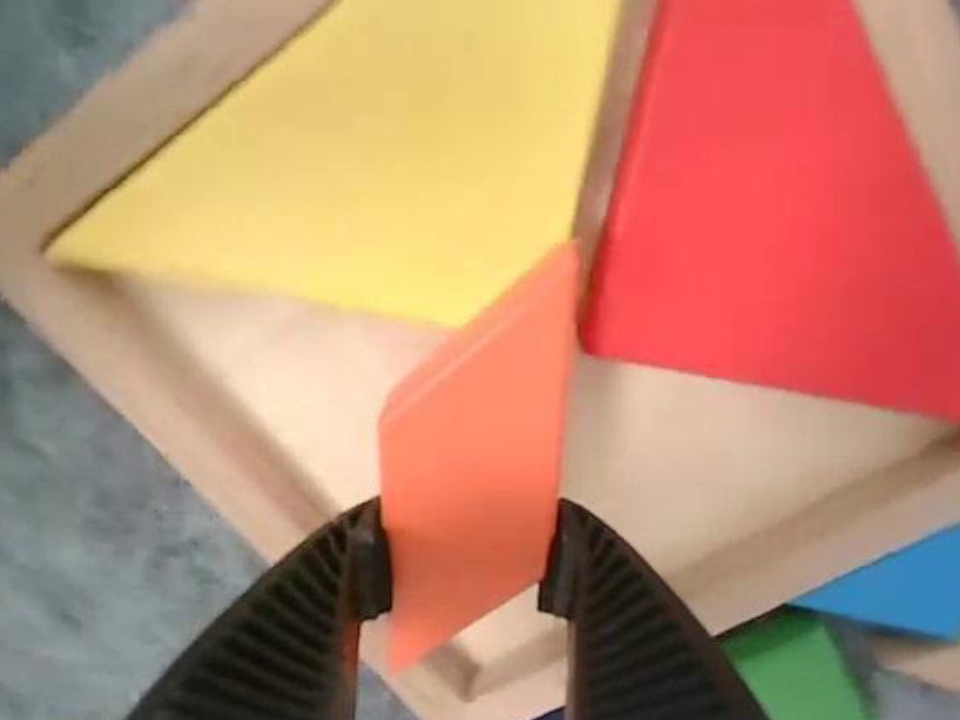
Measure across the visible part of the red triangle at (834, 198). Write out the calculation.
Physical size ≈ 4.7 cm
Edge pixels: (799, 391), (865, 33)
Size in the image = √((865 − 799)² + (391 − 33)²) = 364 px
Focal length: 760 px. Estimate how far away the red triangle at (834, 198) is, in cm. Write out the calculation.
Distance from the camera = focal length × physical size / size in the image = 760 × 4.7 / 364 = 9.8 cm
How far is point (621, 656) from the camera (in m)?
0.090
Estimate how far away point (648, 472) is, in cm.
12.6
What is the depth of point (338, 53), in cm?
9.3
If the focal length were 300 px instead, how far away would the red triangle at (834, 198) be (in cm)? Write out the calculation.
Distance from the camera = focal length × physical size / size in the image = 300 × 4.7 / 364 = 3.9 cm
